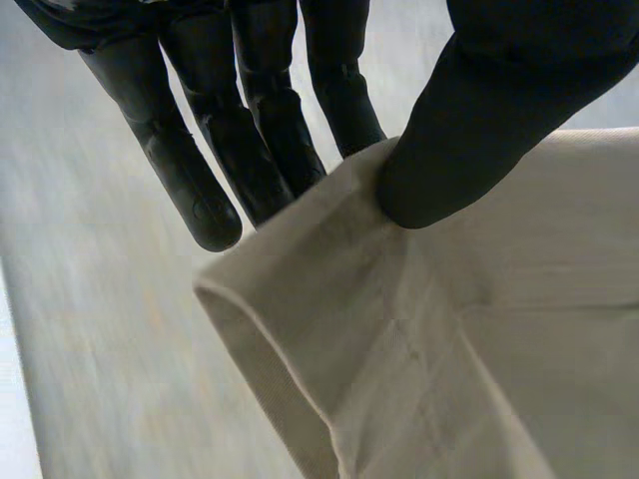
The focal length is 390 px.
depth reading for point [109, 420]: 65.6cm
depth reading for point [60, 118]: 82.1cm
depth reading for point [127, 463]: 63.8cm
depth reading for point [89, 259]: 73.9cm
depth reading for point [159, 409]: 66.8cm
